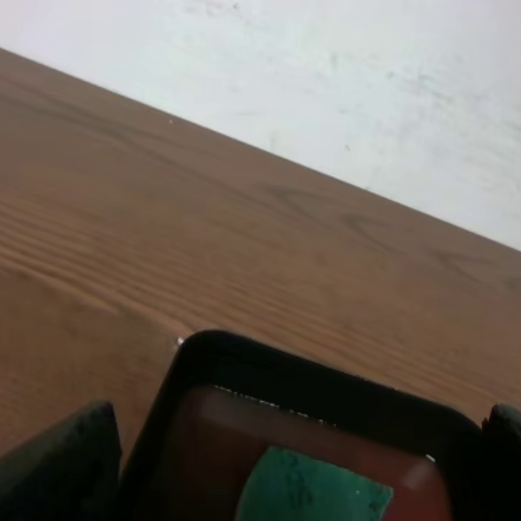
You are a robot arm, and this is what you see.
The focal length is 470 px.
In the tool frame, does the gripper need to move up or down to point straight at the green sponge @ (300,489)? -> down
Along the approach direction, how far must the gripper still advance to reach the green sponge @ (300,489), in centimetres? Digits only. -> 8.6
